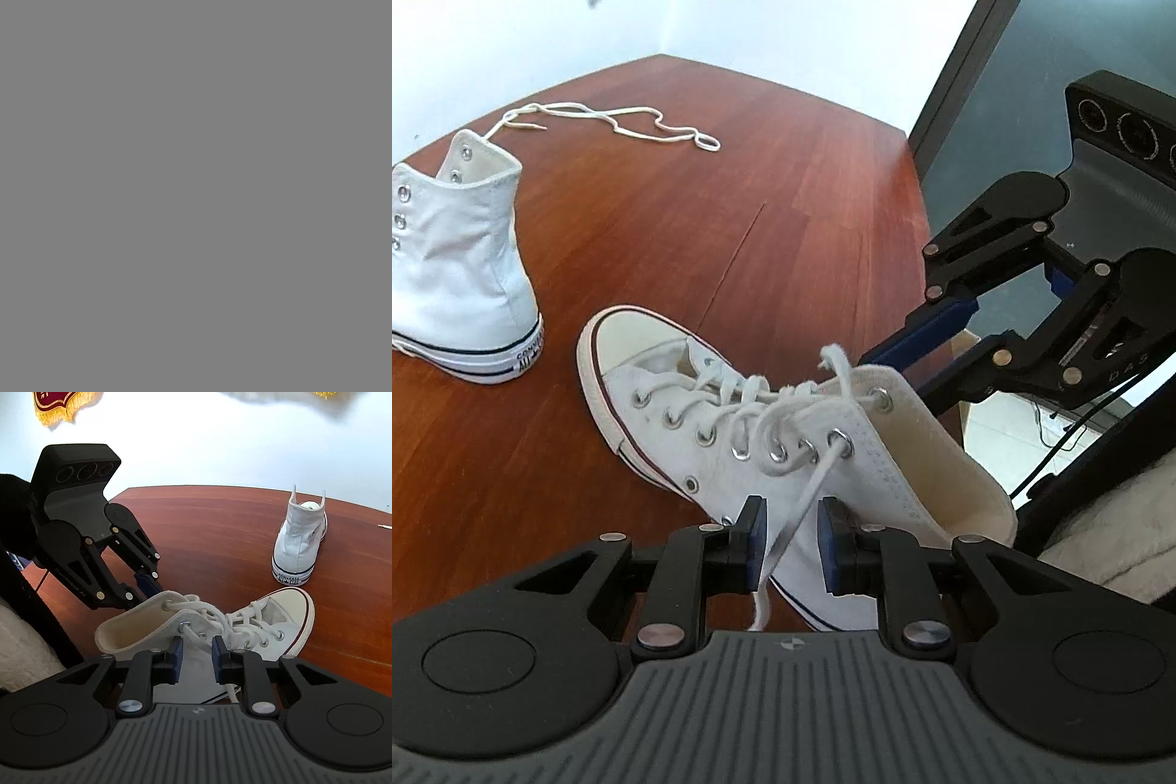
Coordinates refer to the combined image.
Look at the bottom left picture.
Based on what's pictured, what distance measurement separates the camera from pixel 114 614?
0.375m

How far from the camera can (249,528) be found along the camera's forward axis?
0.472m

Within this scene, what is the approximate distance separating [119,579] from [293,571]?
12.77 inches

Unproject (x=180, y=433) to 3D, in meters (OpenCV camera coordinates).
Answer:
(-0.049, -0.486, 0.581)

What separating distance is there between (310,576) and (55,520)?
36.6cm

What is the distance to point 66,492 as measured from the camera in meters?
0.169

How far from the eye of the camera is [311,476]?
0.507 metres

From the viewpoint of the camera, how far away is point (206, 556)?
0.431m

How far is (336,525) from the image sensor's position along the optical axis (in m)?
0.426

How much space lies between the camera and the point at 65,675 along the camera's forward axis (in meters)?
0.067

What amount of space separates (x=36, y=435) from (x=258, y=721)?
133.9 cm

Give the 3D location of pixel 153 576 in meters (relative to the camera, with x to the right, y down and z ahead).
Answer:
(-0.042, -0.012, 0.218)

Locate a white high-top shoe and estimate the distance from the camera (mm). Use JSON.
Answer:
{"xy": [286, 609], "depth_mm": 263}

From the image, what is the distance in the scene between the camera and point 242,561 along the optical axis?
40.3 cm

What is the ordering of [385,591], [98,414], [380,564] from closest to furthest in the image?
[385,591]
[380,564]
[98,414]

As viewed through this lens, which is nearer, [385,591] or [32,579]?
[385,591]

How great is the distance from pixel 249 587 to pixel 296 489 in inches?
16.12

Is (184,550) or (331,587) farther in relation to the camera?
(184,550)
